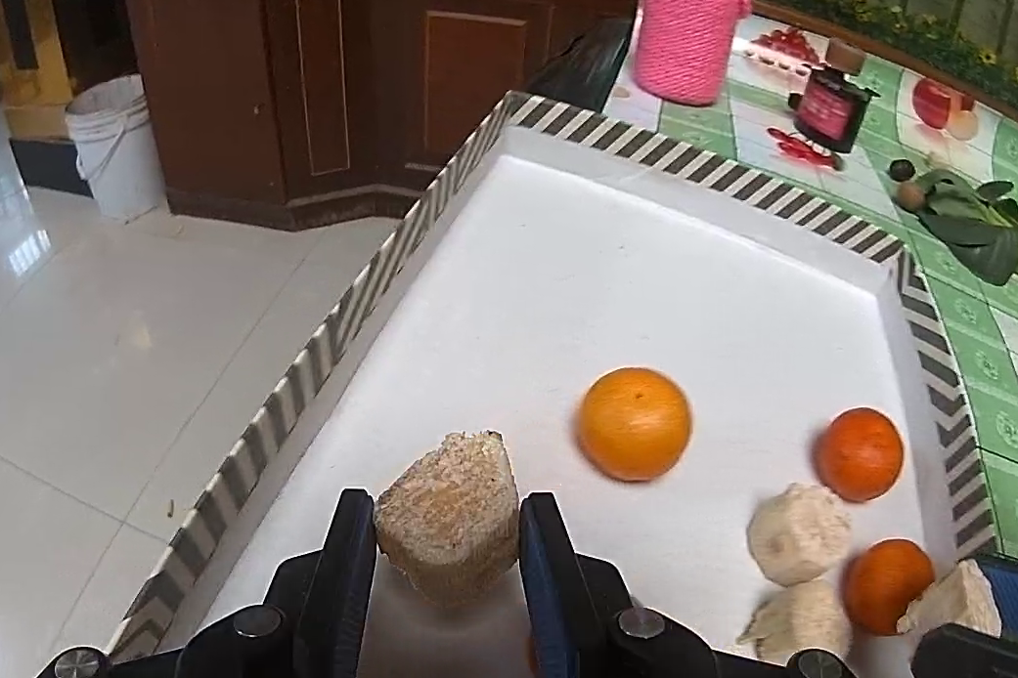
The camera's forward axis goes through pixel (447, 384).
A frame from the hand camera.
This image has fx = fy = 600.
**Tell me the x, y and z of the dark jar as seen from the camera, in meters, with x right, y down, z forward.**
(0.307, -0.206, 0.377)

**Compute the position of the rough beige chunk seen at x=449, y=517 relative to the camera in meters. Axis convention: x right, y down, z forward.**
(0.001, 0.028, 0.111)

